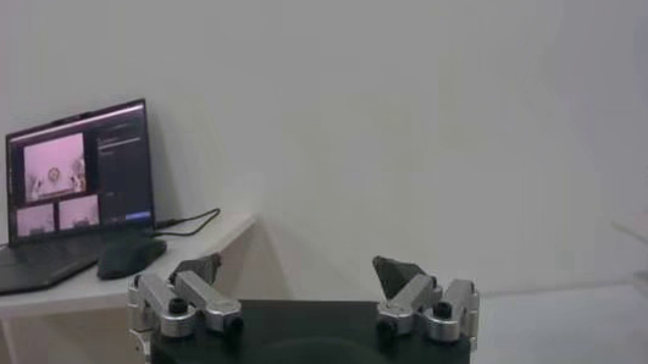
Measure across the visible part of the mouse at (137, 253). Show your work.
Actual size ≈ 9.1 cm
Endpoints: (97, 266), (166, 245)
Size in the image = √((166 - 97)² + (266 - 245)²) = 72 px
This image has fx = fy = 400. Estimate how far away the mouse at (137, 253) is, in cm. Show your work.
Depth = focal length × actual size / size in the image = 400 × 9.1 / 72 = 50.6 cm
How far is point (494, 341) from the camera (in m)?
0.547
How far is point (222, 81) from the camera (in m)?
0.740
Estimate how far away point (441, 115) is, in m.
0.658
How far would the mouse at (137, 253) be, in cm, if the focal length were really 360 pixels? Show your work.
Depth = focal length × actual size / size in the image = 360 × 9.1 / 72 = 45.5 cm
